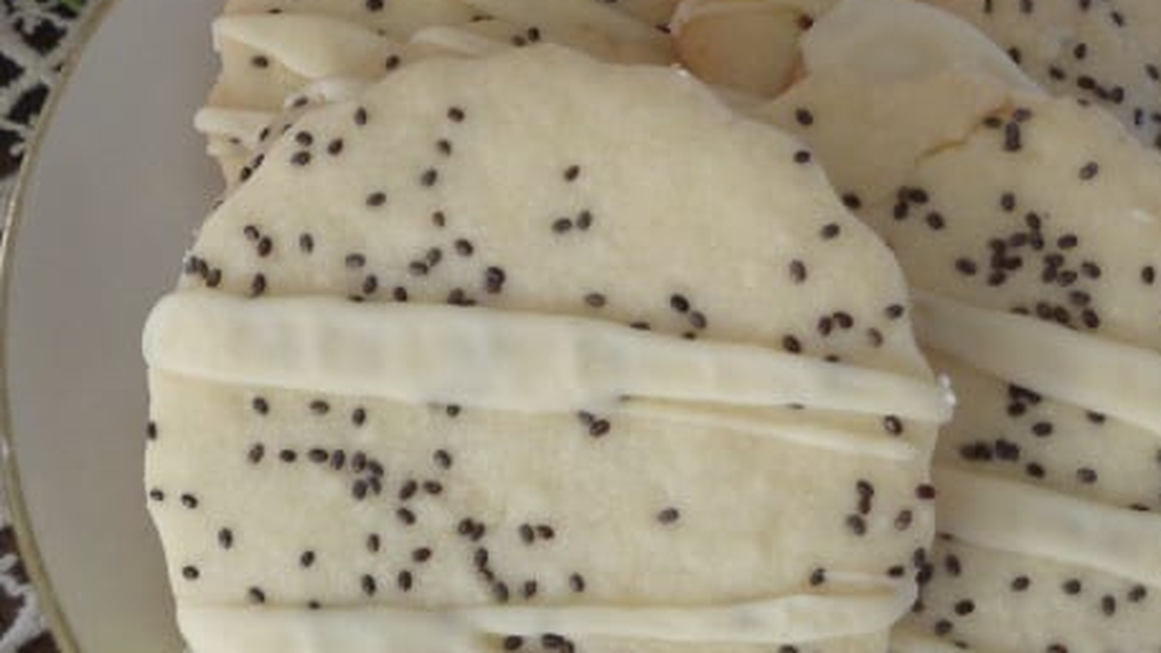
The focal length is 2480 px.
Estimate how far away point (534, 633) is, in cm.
26.9
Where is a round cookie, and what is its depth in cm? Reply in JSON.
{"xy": [1053, 438], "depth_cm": 27.8}
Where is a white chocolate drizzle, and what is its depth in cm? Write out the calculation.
Pixel: (504, 362)
Endpoints: (146, 331), (948, 400)
Span in pixels = √((948 - 146)² + (400 - 331)²) = 805 px
True span ≈ 8.7 cm
Distance from the camera = focal length × true span / span in pixels = 2480 × 8.7 / 805 = 26.8 cm
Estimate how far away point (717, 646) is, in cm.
26.7
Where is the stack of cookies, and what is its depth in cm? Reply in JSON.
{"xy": [758, 298], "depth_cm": 26.6}
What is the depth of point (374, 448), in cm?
27.4
